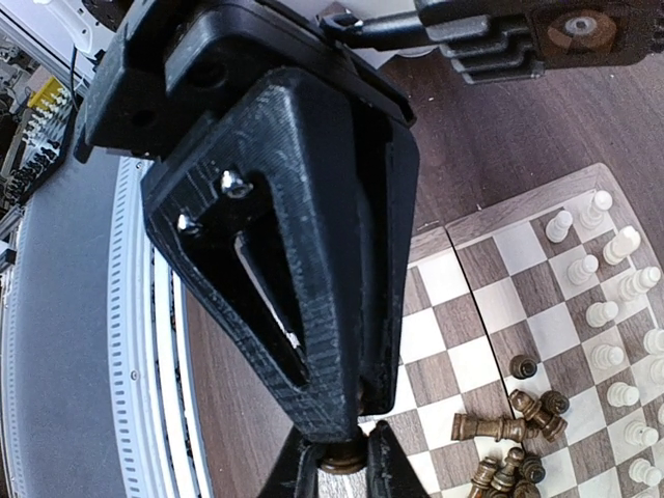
Operator: What's the depth of the spot at pixel (89, 209) in this frame in millimetres?
Robot: ~441 millimeters
Operator: What's the depth of the spot at pixel (146, 177) in this frame in millimetres?
Robot: ~88 millimeters
Operator: What's the depth of the spot at pixel (416, 38) in this frame in millimetres?
Robot: ~67 millimeters
